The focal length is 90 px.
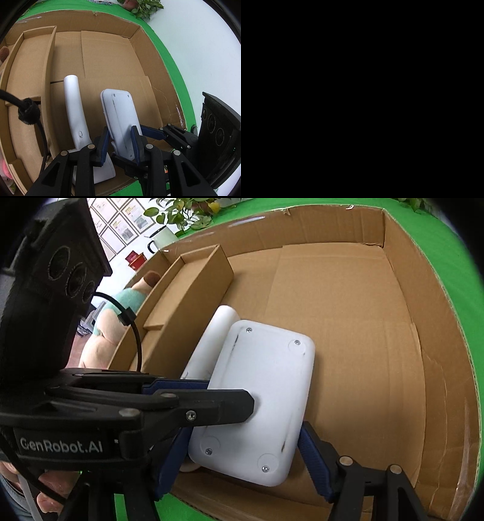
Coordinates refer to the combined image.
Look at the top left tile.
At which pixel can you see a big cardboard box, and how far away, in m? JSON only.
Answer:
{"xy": [108, 60], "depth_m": 0.195}

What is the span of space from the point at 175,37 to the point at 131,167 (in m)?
0.725

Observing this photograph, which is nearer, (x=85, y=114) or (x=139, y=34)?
(x=85, y=114)

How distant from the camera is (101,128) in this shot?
0.150 meters

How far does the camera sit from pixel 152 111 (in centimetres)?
21.9

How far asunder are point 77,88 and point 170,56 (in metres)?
0.624

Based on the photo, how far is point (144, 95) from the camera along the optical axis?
0.718ft

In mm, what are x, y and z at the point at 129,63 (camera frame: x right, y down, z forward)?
(24, -110, 227)

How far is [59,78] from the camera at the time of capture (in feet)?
0.438

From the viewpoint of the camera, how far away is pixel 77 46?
165 mm

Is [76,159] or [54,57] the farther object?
[54,57]

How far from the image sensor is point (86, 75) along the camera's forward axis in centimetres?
16.1

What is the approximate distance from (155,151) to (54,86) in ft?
0.558

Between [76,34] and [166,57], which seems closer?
[76,34]

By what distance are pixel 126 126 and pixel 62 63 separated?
164 mm

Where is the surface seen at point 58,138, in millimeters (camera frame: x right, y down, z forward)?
(-94, 52, 111)

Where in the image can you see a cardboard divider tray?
(30,63)

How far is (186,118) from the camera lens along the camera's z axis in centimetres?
34.4

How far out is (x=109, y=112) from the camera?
0.108m
